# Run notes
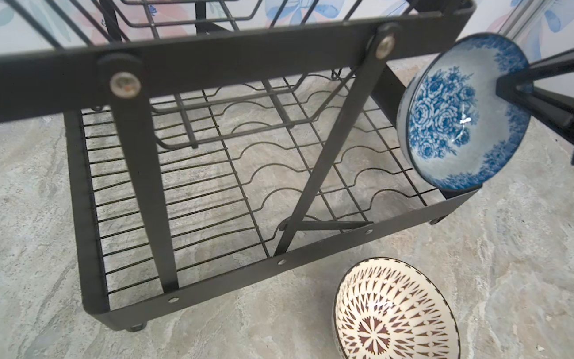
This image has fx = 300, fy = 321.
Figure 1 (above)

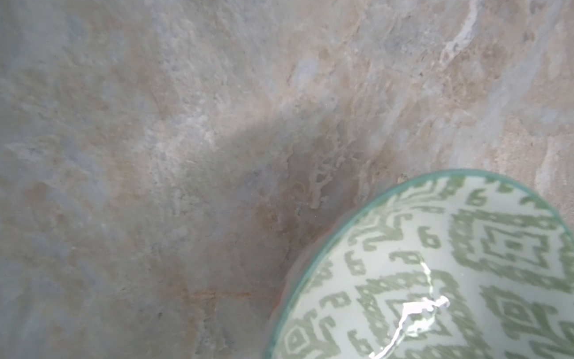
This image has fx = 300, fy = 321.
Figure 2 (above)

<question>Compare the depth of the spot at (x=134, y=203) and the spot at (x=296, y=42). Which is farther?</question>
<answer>the spot at (x=296, y=42)</answer>
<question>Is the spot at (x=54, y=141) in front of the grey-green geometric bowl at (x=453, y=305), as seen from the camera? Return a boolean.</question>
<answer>true</answer>
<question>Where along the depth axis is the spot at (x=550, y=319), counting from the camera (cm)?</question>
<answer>10.4cm</answer>
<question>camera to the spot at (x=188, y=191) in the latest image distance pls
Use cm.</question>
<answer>11.6cm</answer>
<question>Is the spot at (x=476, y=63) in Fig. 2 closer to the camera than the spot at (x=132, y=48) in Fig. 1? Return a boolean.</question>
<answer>false</answer>
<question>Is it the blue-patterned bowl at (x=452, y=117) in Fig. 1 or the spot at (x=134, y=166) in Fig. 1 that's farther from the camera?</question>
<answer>the blue-patterned bowl at (x=452, y=117) in Fig. 1</answer>
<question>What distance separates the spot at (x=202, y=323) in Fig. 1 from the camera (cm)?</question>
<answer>27.1cm</answer>
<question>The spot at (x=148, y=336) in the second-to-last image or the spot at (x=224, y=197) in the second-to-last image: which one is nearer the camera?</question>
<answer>the spot at (x=148, y=336) in the second-to-last image</answer>
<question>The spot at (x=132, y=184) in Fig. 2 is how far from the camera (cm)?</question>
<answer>11.0cm</answer>
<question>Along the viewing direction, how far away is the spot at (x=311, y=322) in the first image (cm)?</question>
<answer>29.3cm</answer>
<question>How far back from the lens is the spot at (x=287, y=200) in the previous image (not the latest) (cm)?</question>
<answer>36.5cm</answer>
